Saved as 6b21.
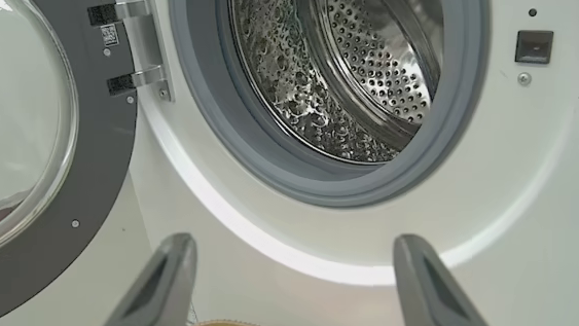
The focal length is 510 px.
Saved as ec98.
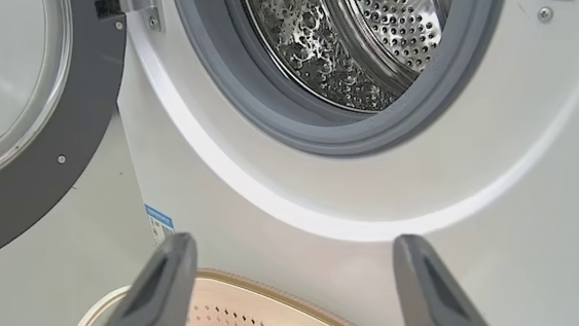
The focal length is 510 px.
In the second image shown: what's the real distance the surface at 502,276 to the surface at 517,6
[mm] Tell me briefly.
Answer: Close to 177 mm.
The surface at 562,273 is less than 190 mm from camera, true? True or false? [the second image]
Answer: False.
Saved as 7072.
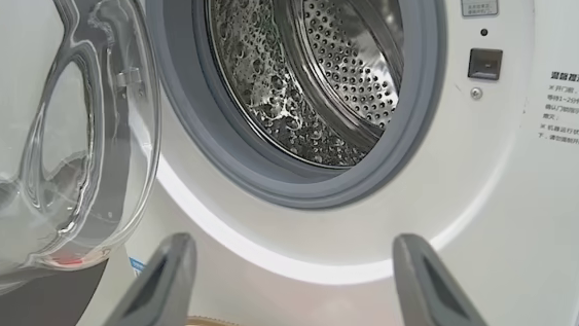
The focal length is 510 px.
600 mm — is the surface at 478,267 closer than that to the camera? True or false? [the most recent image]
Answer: True.
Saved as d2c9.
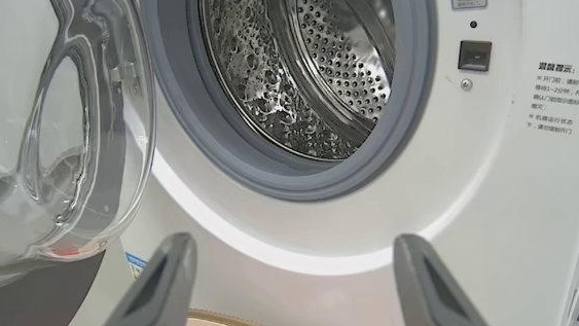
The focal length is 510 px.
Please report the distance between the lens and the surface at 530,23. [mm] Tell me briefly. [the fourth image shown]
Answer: Estimated at 323 mm.
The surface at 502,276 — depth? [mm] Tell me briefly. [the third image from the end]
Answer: Roughly 356 mm from the viewpoint.
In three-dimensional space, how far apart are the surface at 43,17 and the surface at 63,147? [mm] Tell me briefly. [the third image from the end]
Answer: roughly 113 mm
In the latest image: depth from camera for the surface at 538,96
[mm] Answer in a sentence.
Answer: That's 331 mm.
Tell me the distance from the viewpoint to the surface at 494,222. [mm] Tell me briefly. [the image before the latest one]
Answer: 366 mm from the camera.
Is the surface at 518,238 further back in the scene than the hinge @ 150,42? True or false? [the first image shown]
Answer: False.
